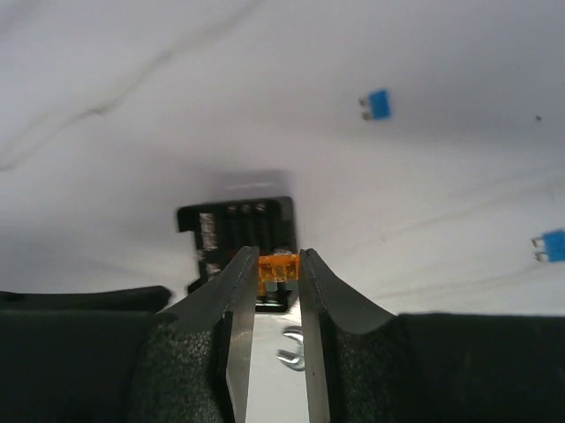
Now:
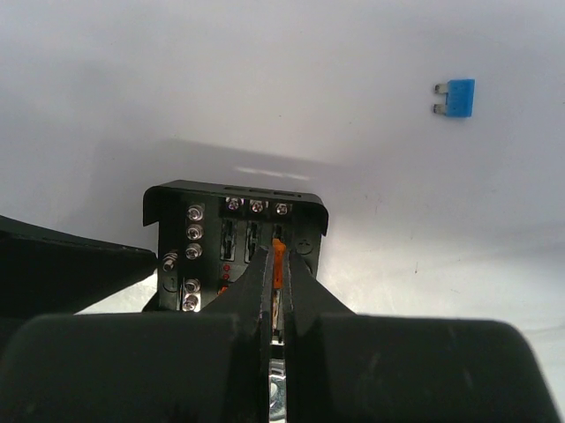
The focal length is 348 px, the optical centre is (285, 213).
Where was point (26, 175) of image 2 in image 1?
[126, 215]
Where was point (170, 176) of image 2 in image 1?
[202, 200]
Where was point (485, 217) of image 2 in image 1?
[426, 188]
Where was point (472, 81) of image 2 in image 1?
[386, 91]
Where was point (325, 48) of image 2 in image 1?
[279, 96]
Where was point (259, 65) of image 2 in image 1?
[241, 117]
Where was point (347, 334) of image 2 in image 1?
on the gripper
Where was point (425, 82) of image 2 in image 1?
[352, 98]
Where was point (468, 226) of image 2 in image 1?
[414, 198]
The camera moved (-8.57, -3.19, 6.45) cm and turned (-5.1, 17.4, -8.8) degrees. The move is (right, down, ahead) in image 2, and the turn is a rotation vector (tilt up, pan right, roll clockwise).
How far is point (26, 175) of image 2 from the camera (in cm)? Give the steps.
Match in image 1: (126, 215)
Lens distortion: small
Corrected for the turn = (126, 215) rotated by (5.1, -17.4, 8.8) degrees = (-25, 141)
Parallax in x = -25 - 26 = -51 px
Pixels from centre = -25 - 285 = -310 px
Depth = (focal length * move right - pixels from centre * move ahead) / parallax = (348 * (-8.57) - (-310) * 6.45) / (-51) = (-2982.36 - (-1999.5)) / (-51) = -982.86 / (-51) = 19.3 cm
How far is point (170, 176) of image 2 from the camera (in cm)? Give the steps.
Match in image 1: (202, 200)
Lens distortion: small
Corrected for the turn = (202, 200) rotated by (5.1, -17.4, 8.8) degrees = (83, 142)
Parallax in x = 83 - 170 = -87 px
Pixels from centre = 83 - 285 = -202 px
Depth = (focal length * move right - pixels from centre * move ahead) / parallax = (348 * (-8.57) - (-202) * 6.45) / (-87) = (-2982.36 - (-1302.9)) / (-87) = -1679.46 / (-87) = 19.3 cm
